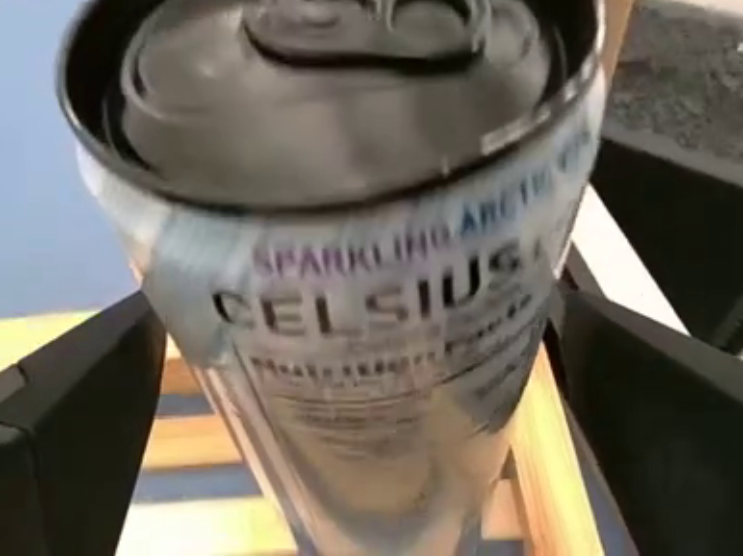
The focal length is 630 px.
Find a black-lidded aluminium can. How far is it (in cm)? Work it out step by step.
Position in the image: (332, 81)
Edges: (112, 218), (570, 226)
Size in the image = sqrt((570 - 112)**2 + (226 - 218)**2) = 458 px
True size ~ 5.2 cm
Depth = focal length * true size / size in the image = 630 * 5.2 / 458 = 7.2 cm
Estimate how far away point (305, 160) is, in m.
0.068
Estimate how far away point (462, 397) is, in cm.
8.4
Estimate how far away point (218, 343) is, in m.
0.075
